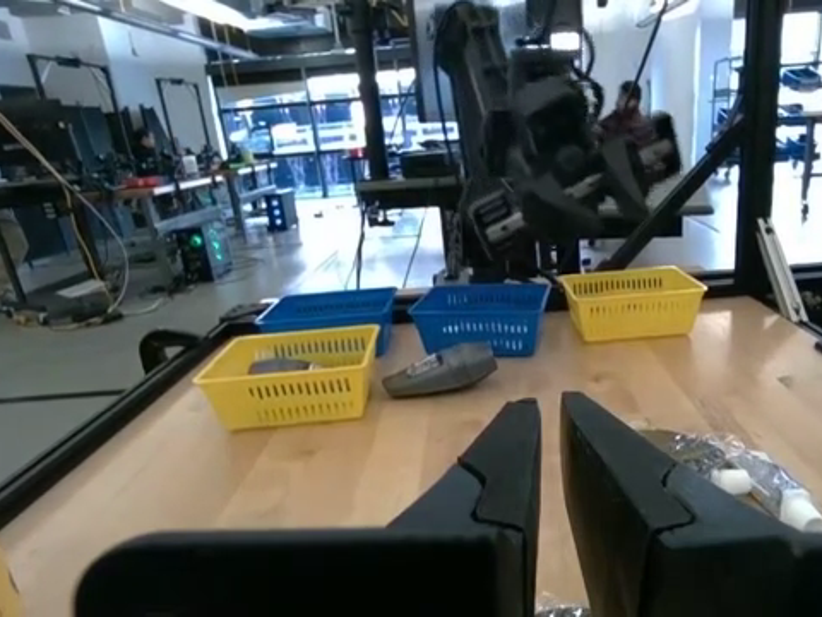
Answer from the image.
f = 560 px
Measured sideways from the fingers, the position of the white cap located at [793, 504] is 0.168m right.
Along the gripper's pointing direction, the white cap located at [793, 504] lies ahead of the fingertips by 0.174m.
In end-effector coordinates, the vertical delta from the gripper's pointing axis to the white cap located at [793, 504] is 0.162m down.
